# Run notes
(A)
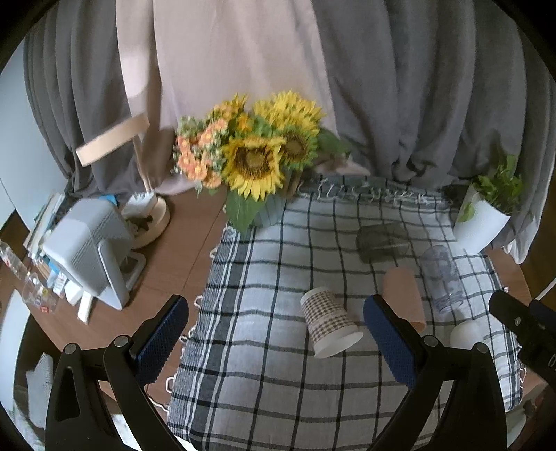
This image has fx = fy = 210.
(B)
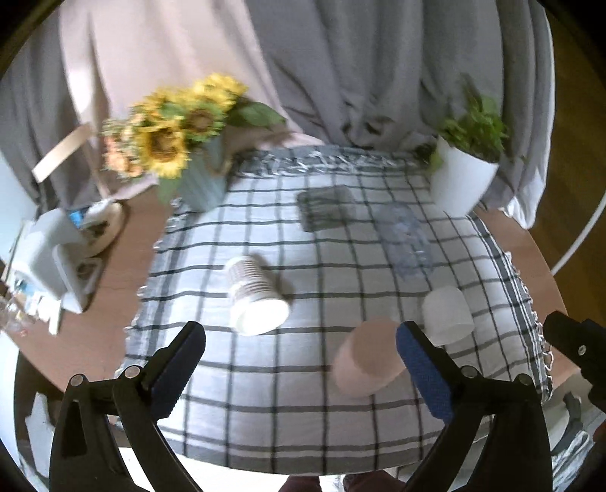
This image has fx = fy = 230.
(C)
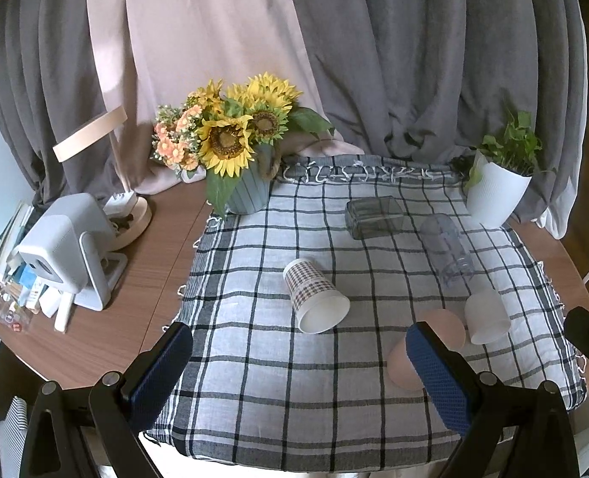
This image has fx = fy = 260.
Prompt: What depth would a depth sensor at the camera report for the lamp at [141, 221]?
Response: 51.9 cm

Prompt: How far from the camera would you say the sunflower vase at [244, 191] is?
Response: 48.4 cm

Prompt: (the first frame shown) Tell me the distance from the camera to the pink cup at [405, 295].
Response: 27.9 cm

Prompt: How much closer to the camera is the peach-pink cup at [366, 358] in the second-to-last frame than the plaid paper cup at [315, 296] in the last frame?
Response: 13.3 cm

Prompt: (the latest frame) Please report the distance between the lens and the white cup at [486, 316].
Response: 26.8 cm

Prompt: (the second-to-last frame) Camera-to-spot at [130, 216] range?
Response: 48.5 cm

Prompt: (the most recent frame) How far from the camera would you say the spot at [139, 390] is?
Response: 6.0 cm

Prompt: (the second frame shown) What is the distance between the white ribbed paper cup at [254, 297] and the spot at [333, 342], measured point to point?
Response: 11.8 cm

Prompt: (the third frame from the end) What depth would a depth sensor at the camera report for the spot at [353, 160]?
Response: 54.4 cm

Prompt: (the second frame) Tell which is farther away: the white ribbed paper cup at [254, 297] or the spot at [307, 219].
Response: the spot at [307, 219]

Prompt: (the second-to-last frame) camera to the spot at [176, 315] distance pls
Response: 31.3 cm

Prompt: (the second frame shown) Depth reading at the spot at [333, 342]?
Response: 28.4 cm

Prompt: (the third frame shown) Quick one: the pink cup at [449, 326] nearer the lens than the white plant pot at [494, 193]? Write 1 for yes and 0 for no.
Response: 1

